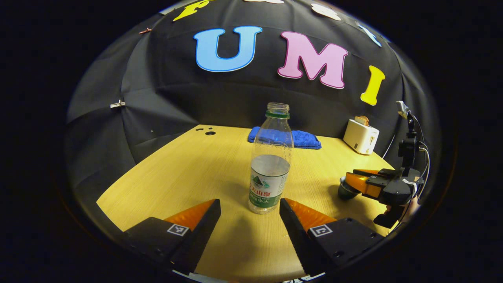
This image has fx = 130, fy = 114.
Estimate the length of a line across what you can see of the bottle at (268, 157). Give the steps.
Physical size: about 5.5 cm
Edge pixels: (251, 155), (289, 161)
Size in the image = sqrt((289 - 251)^2 + (161 - 155)^2) = 38 px
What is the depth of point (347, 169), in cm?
37.5
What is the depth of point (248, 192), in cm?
27.8
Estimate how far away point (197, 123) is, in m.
0.666
